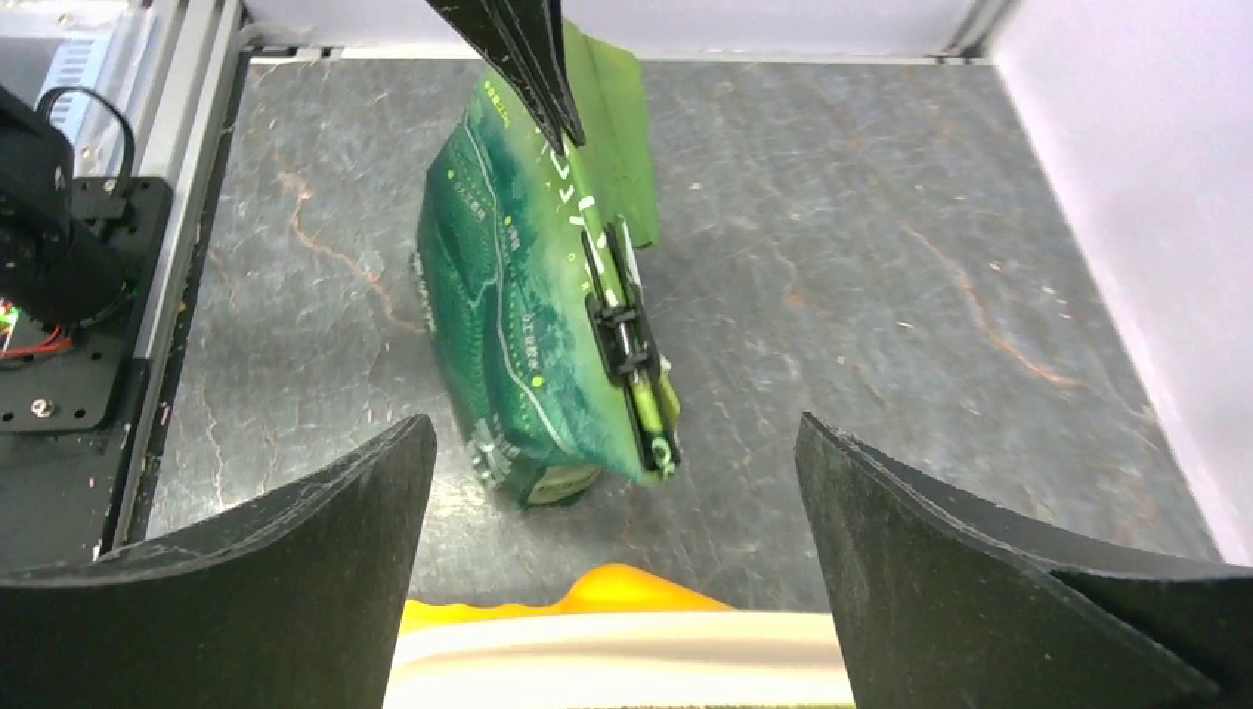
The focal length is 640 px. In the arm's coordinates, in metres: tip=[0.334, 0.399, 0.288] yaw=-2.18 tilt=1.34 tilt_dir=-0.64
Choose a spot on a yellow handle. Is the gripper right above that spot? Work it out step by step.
Yellow handle: at (615, 587)
Where the gripper would land: (564, 578)
Error right in the image ≈ 0.026 m
Error up in the image ≈ -0.011 m
Image right, in the arm's axes = (cos(yaw), sin(yaw)) = (cos(-2.18), sin(-2.18)) = (-0.572, -0.820)
Image up, in the arm's axes = (-sin(yaw), cos(yaw)) = (0.820, -0.572)
Move = error right · image right + error up · image up = 0.026 · (-0.572, -0.820) + (-0.011) · (0.820, -0.572) = (-0.024, -0.015) m
Goal = tip + move = (0.334, 0.399) + (-0.024, -0.015) = (0.310, 0.384) m
Length of the move = √((-0.024)² + (-0.015)²) = 0.028 m
Lined up (within 0.02 m)? 0.028 ≥ 0.02, so no
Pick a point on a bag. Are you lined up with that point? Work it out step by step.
Bag: at (537, 220)
Where the gripper would land: (564, 578)
Error right in the image ≈ -0.025 m
Error up in the image ≈ 0.137 m
Image right, in the arm's axes = (cos(yaw), sin(yaw)) = (cos(-2.18), sin(-2.18)) = (-0.572, -0.820)
Image up, in the arm's axes = (-sin(yaw), cos(yaw)) = (0.820, -0.572)
Move = error right · image right + error up · image up = -0.025 · (-0.572, -0.820) + 0.137 · (0.820, -0.572) = (0.127, -0.058) m
Goal = tip + move = (0.334, 0.399) + (0.127, -0.058) = (0.461, 0.341) m
Length of the move = √(0.127² + (-0.058)²) = 0.140 m
Lined up (within 0.02 m)? 0.140 ≥ 0.02, so no
